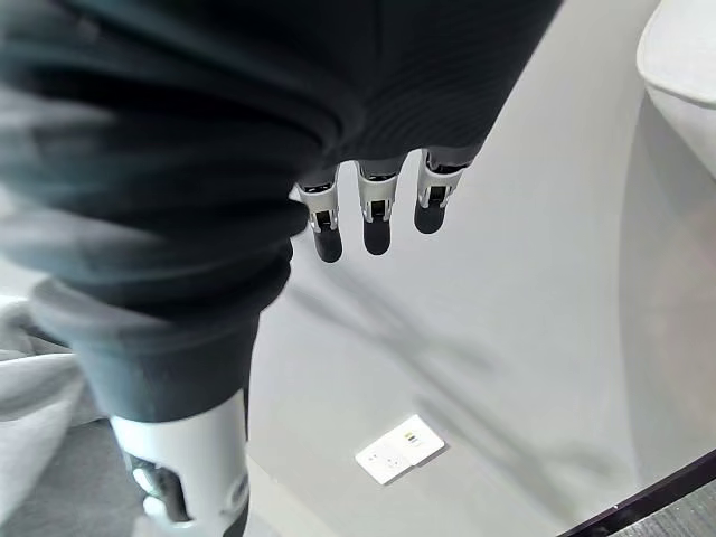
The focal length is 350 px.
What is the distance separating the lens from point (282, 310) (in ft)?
2.172

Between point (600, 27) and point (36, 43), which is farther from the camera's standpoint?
point (600, 27)

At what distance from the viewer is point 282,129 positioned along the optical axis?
6.2 centimetres

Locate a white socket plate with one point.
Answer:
[401, 448]

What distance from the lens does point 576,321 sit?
581 millimetres

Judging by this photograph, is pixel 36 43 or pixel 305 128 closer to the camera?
pixel 36 43

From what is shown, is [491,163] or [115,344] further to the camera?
[491,163]

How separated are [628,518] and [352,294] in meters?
0.686

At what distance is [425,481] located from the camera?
75.1 cm

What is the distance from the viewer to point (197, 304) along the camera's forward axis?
69 millimetres

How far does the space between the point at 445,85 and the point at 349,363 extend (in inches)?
24.94

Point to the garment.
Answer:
(39, 403)

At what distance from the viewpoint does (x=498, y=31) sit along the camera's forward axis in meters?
0.065

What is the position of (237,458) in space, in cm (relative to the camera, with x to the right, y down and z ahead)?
(-3.0, 5.0, 10.3)

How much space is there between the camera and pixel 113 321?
0.215ft

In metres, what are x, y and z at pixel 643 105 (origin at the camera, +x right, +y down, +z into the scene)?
(0.396, -0.236, 0.459)

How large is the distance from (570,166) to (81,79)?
59.8cm

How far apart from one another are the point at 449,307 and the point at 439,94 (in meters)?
0.557

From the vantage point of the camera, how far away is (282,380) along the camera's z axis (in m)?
0.729
